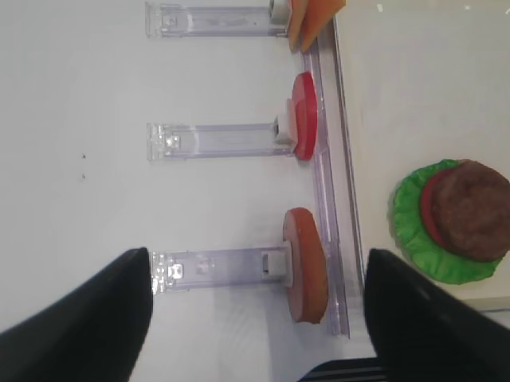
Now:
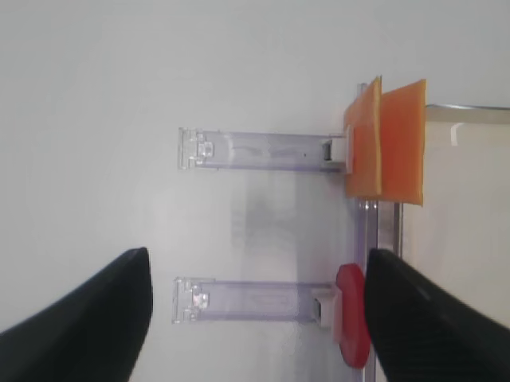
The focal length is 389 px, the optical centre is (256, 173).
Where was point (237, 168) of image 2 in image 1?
[197, 35]
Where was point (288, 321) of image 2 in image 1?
[252, 158]
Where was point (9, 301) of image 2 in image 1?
out of view
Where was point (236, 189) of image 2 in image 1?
[198, 52]
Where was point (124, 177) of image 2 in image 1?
[98, 44]
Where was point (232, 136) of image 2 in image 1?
[192, 11]
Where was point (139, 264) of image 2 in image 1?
on the gripper
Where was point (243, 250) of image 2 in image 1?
[208, 100]
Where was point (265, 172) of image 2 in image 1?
[222, 38]
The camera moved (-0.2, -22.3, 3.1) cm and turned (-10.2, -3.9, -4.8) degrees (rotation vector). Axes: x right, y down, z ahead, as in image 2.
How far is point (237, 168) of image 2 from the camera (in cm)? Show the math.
In image 1: (197, 35)
Lens distortion: small
Corrected for the turn = (197, 35) rotated by (10.2, 3.9, 4.8) degrees = (236, -52)
Parallax in y = -52 - 168 = -220 px
Pixels from centre = -52 - 173 = -225 px
Depth = (focal length * move down - pixels from centre * move ahead) / parallax = (389 * (-22.3) - (-225) * 3.1) / (-220) = (-8674.7 - (-697.5)) / (-220) = -7977.2 / (-220) = 36.3 cm
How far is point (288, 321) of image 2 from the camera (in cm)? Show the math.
In image 1: (252, 158)
Lens distortion: small
Corrected for the turn = (252, 158) rotated by (10.2, 3.9, 4.8) degrees = (283, 88)
Parallax in y = 88 - 321 = -233 px
Pixels from centre = 88 - 173 = -85 px
Depth = (focal length * move down - pixels from centre * move ahead) / parallax = (389 * (-22.3) - (-85) * 3.1) / (-233) = (-8674.7 - (-263.5)) / (-233) = -8411.2 / (-233) = 36.1 cm
